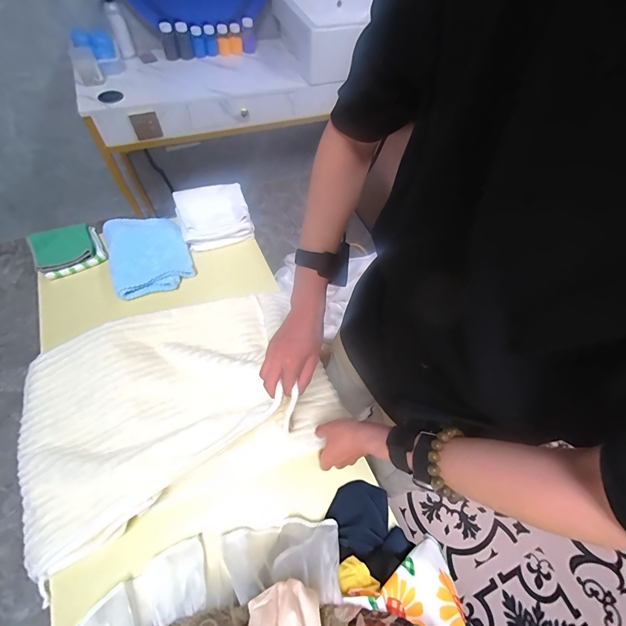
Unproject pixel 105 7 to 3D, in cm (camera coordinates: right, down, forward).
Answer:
(-71.7, -105.8, 108.0)

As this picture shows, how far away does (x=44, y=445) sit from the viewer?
0.516 metres

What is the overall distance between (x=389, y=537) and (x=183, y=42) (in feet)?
5.471

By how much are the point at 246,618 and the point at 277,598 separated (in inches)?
2.78

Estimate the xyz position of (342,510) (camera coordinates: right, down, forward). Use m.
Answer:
(0.049, 0.325, 0.512)

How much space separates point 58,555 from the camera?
440 mm

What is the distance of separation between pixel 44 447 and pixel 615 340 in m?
0.736

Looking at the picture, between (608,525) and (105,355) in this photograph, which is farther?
(105,355)

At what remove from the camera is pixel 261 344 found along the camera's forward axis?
2.099 feet

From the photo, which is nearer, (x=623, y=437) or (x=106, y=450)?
(x=623, y=437)

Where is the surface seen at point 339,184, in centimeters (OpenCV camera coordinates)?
(3.5, -16.8, 40.6)

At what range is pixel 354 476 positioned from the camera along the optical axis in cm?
54.9

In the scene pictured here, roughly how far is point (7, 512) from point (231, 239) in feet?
4.137

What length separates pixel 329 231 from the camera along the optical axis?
43.1 cm

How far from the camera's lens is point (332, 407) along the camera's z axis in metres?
0.605

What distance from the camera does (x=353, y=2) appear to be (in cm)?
123.7

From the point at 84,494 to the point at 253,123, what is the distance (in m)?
1.214

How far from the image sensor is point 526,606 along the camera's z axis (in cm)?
104.6

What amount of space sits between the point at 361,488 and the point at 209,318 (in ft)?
1.426

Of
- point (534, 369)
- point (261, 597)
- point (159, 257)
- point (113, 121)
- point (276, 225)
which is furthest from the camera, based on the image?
point (276, 225)

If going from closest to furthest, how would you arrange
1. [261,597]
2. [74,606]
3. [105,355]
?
[261,597] → [74,606] → [105,355]

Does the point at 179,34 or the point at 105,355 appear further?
the point at 179,34

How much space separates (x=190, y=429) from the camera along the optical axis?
19.66 inches
